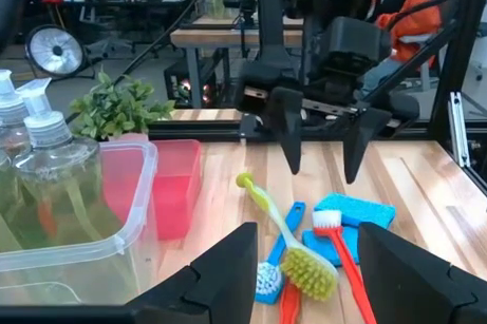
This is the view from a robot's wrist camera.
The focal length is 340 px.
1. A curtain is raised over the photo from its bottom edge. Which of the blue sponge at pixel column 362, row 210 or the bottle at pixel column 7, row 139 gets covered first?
the blue sponge
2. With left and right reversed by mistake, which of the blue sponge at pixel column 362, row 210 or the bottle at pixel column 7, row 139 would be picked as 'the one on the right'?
the bottle
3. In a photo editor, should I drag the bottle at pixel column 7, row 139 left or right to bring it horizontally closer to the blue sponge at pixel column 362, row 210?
right
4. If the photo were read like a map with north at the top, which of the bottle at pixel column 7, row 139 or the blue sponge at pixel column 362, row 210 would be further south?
the blue sponge
